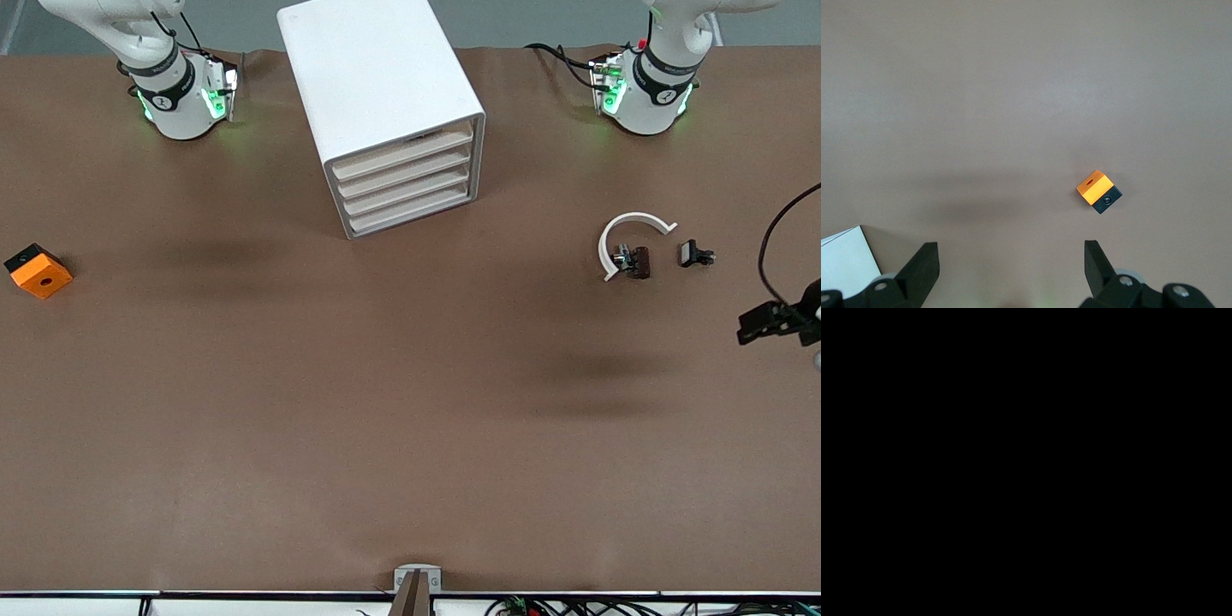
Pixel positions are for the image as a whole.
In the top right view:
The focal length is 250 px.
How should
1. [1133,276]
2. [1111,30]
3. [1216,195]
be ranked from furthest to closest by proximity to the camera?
[1216,195]
[1111,30]
[1133,276]

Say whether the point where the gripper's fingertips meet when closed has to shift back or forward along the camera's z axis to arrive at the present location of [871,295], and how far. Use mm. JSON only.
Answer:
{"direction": "back", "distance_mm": 59}

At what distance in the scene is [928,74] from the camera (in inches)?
24.33

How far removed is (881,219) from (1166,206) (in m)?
0.758

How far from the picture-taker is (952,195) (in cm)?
65.2

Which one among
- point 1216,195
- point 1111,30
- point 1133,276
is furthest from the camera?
point 1216,195

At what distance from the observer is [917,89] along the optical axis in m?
0.622

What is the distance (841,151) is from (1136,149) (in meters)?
0.763

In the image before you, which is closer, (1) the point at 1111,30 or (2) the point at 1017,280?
(1) the point at 1111,30

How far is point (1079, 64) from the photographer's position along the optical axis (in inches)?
24.11

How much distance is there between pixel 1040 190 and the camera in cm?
64.9

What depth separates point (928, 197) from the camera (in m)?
0.653

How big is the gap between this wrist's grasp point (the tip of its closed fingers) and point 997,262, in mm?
566

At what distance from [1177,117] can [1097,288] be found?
624 mm

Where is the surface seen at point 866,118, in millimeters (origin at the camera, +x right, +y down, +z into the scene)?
(-413, -94, 631)

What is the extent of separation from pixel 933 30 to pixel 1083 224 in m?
0.622

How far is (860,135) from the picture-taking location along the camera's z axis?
0.636m

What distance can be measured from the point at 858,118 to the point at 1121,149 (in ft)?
2.223

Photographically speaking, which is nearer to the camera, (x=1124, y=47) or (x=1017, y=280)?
(x=1124, y=47)

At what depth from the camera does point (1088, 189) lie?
57.2cm

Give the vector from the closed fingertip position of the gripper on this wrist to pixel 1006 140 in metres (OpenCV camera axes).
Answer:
(-0.044, -0.098, 0.471)

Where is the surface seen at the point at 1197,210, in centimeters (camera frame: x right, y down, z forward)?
(44.8, 14.8, 65.2)

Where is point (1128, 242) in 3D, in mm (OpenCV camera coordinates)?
(271, 237, 664)

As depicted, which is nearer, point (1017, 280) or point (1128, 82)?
point (1128, 82)

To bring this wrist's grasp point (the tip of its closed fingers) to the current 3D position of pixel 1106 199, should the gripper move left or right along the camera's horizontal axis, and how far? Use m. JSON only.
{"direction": "right", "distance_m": 0.190}

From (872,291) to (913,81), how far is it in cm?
60.7

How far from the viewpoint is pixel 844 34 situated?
1.994ft
